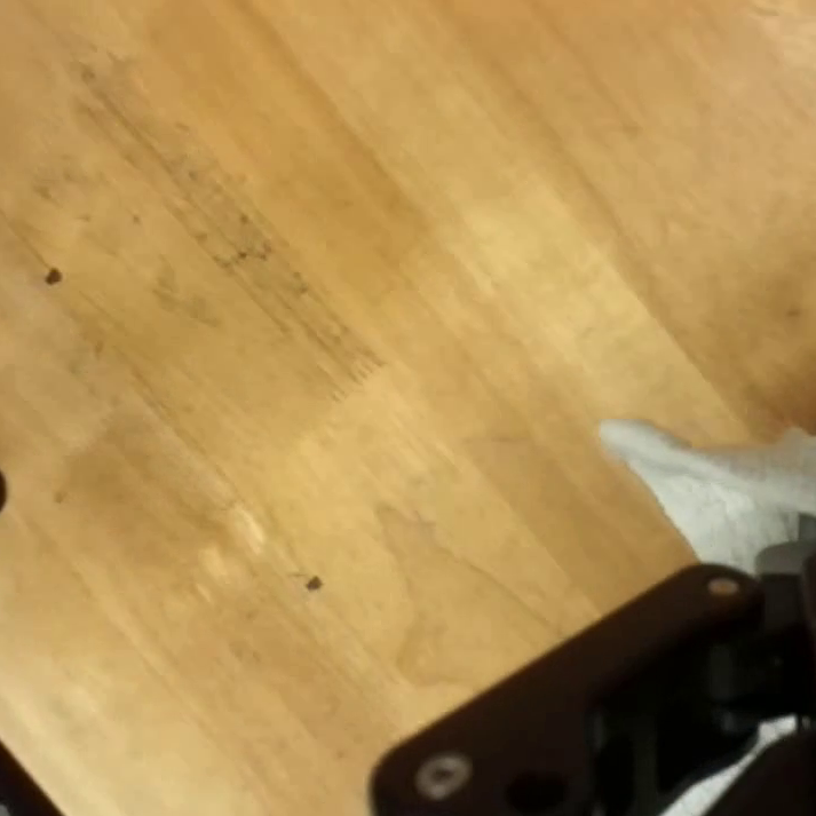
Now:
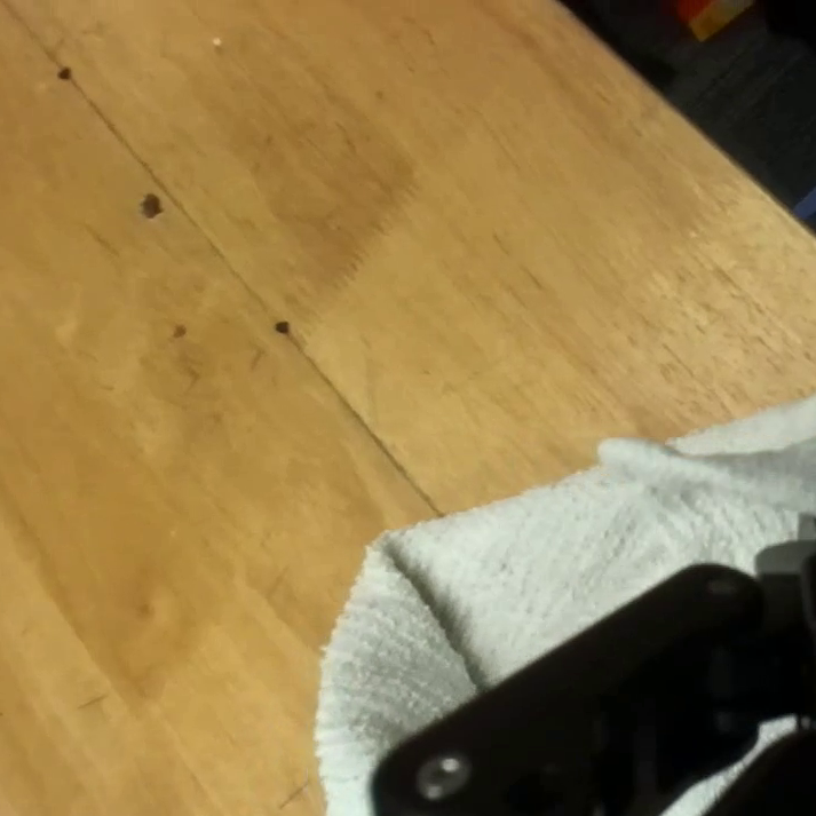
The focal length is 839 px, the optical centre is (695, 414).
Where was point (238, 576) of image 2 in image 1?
out of view
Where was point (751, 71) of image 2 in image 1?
out of view
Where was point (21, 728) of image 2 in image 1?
[577, 483]
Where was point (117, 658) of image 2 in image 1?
[751, 399]
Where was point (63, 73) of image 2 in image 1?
out of view
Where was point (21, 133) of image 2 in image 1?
out of view
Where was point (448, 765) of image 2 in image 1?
on the gripper
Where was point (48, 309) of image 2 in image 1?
out of view
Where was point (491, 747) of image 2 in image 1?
on the gripper
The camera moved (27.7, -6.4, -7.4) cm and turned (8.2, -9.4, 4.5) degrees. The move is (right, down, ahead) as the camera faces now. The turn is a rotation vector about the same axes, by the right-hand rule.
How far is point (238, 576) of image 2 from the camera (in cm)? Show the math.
Same point in image 1: out of view, so can't triangulate
Depth: about 30.0 cm
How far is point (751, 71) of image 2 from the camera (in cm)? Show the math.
Same point in image 1: out of view, so can't triangulate
Depth: about 114.1 cm
